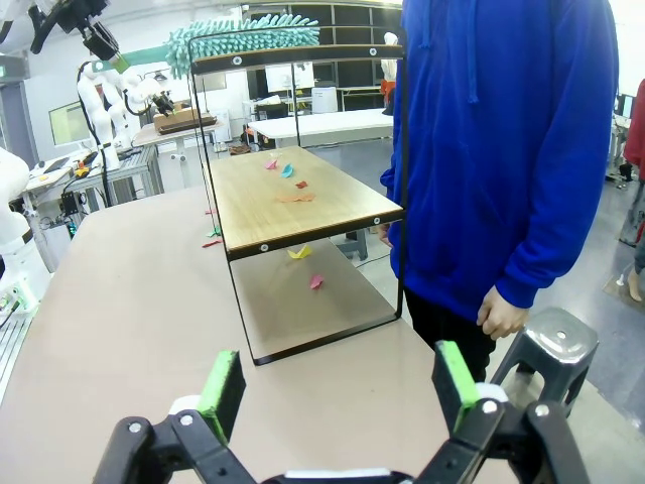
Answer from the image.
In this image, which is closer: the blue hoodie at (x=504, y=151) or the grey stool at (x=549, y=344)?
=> The blue hoodie
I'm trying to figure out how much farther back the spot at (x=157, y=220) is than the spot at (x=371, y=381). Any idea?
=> ~46.8 centimetres
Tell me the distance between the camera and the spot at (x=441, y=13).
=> ~44.2 centimetres
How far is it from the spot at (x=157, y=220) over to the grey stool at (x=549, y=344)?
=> ~117.4 centimetres
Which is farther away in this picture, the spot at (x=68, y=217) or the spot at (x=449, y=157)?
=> The spot at (x=68, y=217)
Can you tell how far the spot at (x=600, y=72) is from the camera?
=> ~29.4 centimetres
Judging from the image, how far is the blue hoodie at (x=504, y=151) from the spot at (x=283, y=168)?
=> ~34.3 centimetres
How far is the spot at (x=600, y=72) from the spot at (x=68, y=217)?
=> ~269.3 centimetres
